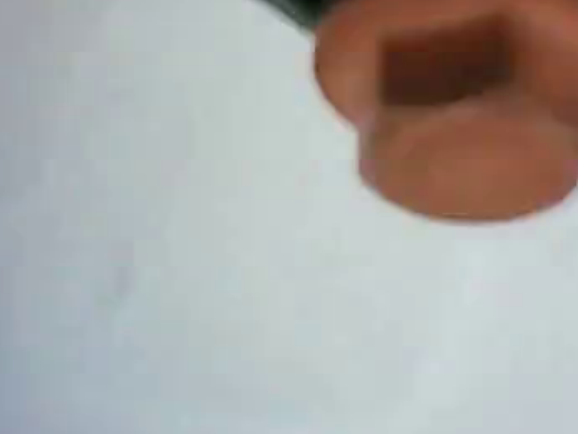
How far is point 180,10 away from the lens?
0.193 metres

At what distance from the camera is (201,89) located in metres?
0.199

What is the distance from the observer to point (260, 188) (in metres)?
0.207

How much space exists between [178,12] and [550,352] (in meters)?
0.141

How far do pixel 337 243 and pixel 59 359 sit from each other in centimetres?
9.0

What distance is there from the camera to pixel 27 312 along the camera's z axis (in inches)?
8.63

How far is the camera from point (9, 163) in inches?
8.10

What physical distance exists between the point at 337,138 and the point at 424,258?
4.3cm

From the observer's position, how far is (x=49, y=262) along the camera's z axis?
8.45 inches

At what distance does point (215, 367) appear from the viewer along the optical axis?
224 mm

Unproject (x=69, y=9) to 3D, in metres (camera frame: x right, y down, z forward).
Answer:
(-0.056, -0.053, 0.193)

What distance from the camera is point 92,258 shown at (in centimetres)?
21.4

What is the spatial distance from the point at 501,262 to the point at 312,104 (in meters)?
0.069

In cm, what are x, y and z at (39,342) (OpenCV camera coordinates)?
(-7.4, 3.7, 22.2)

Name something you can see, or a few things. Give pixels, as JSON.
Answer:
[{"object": "copper bolt", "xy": [469, 87]}]
